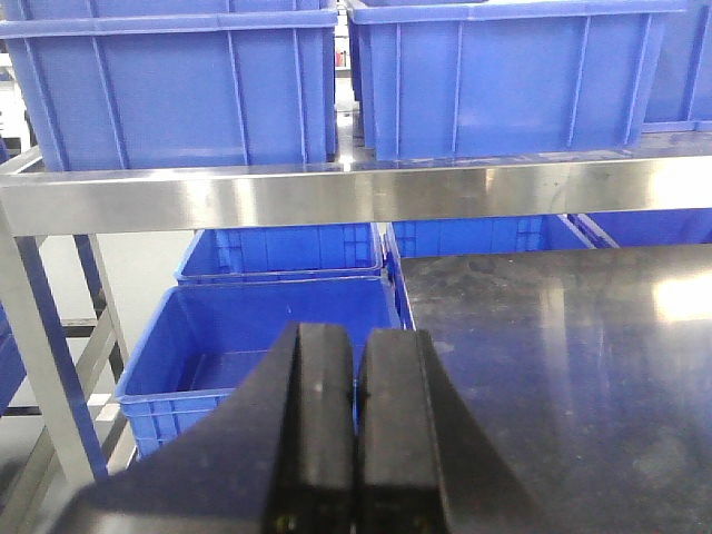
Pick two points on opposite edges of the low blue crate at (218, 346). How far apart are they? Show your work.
Real size ≈ 49.9 cm
Edges: (117, 389), (379, 279)
Apparent size = √((379 - 117)² + (389 - 279)²) = 284 px
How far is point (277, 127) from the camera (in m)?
0.602
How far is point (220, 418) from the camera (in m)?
0.079
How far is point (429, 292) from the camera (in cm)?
55.1
